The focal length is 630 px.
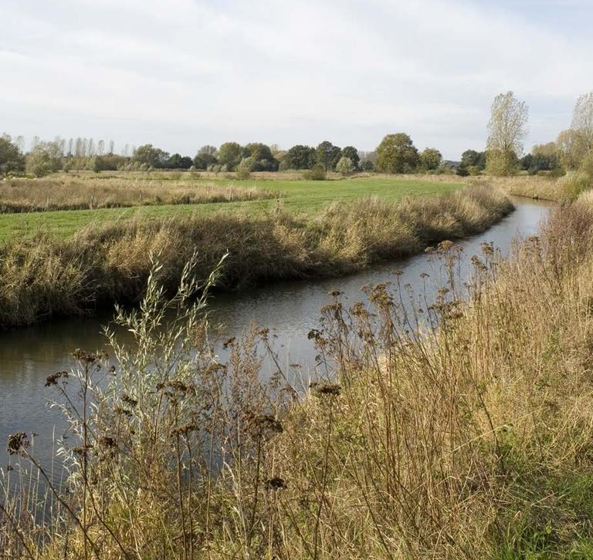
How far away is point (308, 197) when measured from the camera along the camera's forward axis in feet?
107

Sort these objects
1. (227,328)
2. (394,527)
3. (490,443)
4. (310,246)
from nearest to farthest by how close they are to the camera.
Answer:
1. (394,527)
2. (490,443)
3. (227,328)
4. (310,246)

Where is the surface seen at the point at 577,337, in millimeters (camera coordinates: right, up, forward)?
(2700, -550, 6125)

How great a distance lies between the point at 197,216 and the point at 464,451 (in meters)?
14.0

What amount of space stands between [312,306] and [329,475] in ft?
32.6

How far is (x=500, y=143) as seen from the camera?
59.7 metres

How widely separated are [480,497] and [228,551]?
1472 millimetres

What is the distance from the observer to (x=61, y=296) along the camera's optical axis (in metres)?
12.4

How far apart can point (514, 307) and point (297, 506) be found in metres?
4.01

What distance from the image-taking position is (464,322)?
7025 millimetres

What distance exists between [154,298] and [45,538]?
7.37 feet

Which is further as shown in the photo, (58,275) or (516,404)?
(58,275)

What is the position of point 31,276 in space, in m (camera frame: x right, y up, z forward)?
(-5.19, 0.07, 12.24)

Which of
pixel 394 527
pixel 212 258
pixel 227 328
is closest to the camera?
pixel 394 527

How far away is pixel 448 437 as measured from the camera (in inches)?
158

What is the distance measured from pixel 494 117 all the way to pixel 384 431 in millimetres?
60579

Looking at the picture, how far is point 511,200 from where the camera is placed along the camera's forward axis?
44.0 metres

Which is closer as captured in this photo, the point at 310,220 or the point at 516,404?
the point at 516,404

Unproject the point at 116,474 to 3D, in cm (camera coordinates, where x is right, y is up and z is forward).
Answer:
(-86, -93, 302)

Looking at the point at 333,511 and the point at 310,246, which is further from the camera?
the point at 310,246

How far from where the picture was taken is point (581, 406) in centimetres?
463

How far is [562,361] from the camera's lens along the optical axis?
18.4 feet

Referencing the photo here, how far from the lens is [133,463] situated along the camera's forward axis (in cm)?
431
